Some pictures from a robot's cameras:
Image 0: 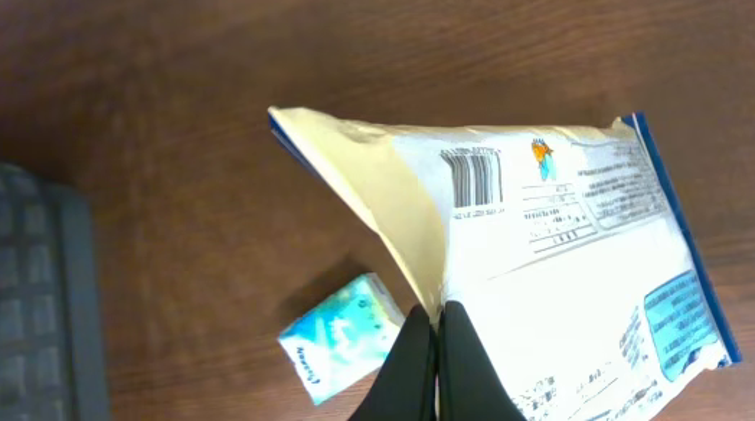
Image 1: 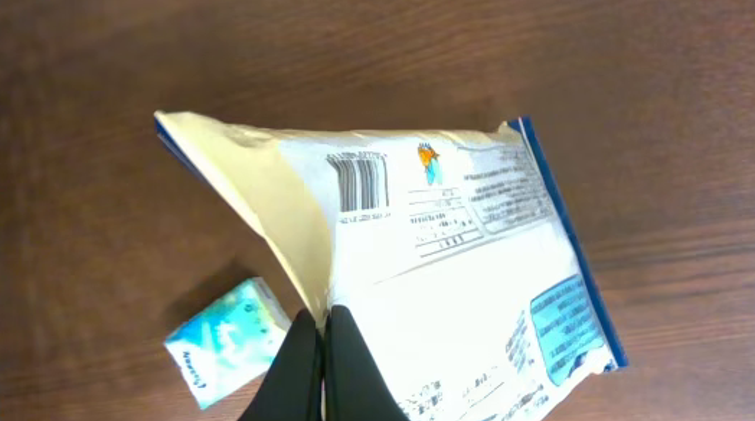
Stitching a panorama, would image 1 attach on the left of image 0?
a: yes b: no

b

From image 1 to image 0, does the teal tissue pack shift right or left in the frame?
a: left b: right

b

